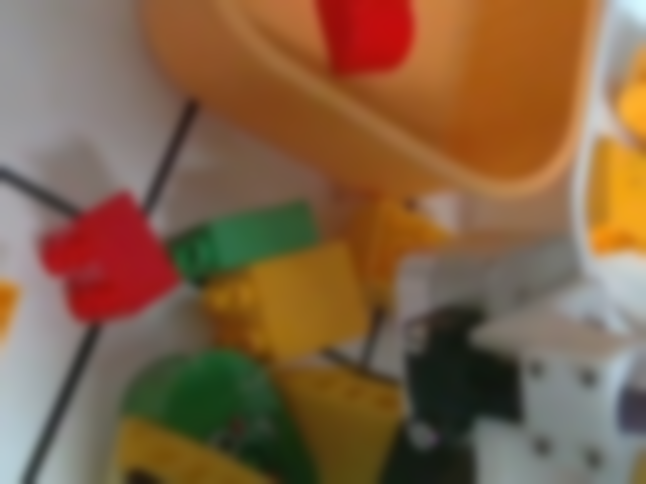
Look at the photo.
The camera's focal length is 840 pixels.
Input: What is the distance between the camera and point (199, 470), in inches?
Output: 8.1
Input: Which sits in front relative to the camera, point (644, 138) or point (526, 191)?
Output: point (526, 191)
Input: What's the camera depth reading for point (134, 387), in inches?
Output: 10.0
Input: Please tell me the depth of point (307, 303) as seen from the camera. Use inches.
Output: 10.4
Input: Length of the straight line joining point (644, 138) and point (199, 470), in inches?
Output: 12.0
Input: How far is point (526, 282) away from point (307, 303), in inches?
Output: 4.1
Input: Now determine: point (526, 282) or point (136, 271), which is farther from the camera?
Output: point (136, 271)
